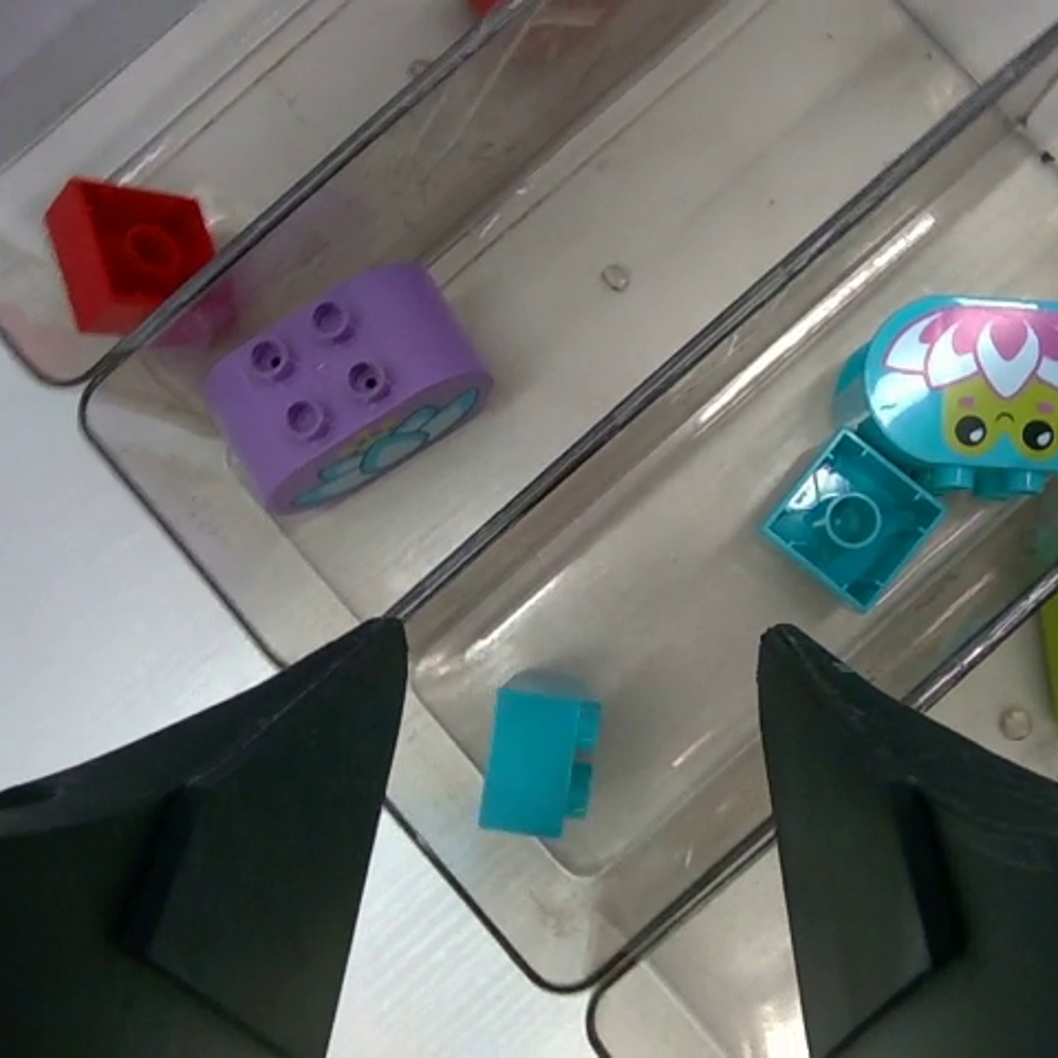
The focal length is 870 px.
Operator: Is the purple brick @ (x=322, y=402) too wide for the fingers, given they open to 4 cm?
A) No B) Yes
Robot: B)
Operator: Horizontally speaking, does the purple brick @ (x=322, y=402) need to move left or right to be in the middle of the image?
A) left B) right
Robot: B)
